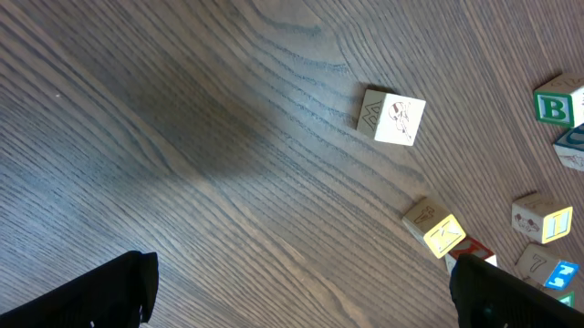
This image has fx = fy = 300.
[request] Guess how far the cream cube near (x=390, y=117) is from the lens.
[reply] around 19.0cm
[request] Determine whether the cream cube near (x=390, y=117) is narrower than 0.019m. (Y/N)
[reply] N
